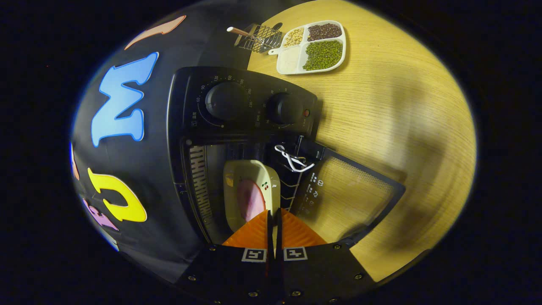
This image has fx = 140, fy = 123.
the black electric oven at (x=237, y=105) depth from viewpoint (cm): 10.7
the cream plate at (x=250, y=178) z-depth (cm): 17.3
farther from viewpoint point (x=352, y=187) vs point (x=169, y=88): point (x=352, y=187)
nearer item, point (x=235, y=184) vs point (x=183, y=98): point (x=183, y=98)
